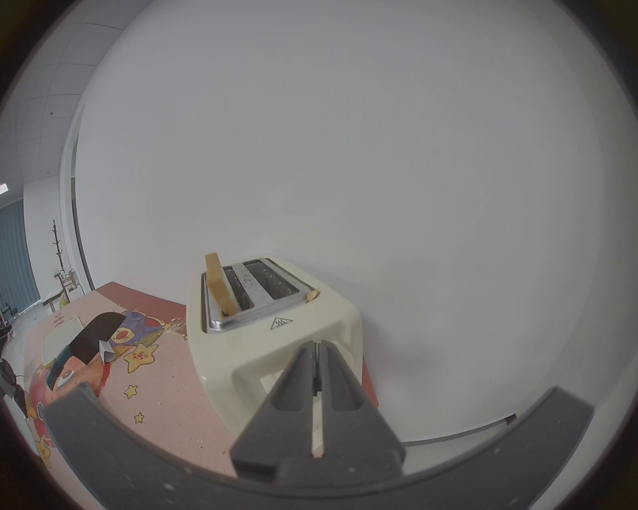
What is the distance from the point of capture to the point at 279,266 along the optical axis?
0.214 metres

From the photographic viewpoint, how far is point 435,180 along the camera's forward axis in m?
0.209

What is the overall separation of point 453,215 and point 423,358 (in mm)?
299

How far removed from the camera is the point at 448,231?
225mm

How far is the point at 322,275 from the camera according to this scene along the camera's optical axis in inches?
11.46

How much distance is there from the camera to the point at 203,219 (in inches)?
12.19

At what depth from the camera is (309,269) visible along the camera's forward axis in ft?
0.957

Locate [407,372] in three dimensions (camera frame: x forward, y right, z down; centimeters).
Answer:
(32.5, 20.6, 27.6)

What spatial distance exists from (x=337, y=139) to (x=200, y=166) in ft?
0.884

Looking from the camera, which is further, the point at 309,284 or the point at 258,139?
the point at 258,139

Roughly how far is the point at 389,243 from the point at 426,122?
19.3 centimetres

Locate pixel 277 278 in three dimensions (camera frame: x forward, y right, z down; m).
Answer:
(0.178, -0.043, 0.025)

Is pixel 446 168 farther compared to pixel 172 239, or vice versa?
pixel 172 239

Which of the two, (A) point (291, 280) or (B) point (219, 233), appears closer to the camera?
(A) point (291, 280)

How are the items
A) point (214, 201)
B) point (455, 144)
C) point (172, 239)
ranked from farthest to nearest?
1. point (172, 239)
2. point (214, 201)
3. point (455, 144)

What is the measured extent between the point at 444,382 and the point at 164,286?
2.709 feet

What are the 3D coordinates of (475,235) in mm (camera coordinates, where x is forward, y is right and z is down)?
(215, 250, -30)

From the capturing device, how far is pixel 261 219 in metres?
0.283

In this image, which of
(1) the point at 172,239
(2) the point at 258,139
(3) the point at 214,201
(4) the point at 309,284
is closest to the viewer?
(4) the point at 309,284

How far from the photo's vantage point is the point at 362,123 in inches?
8.24

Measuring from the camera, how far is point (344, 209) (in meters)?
0.251

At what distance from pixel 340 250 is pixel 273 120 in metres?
0.241

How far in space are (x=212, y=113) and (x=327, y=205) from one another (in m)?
0.298
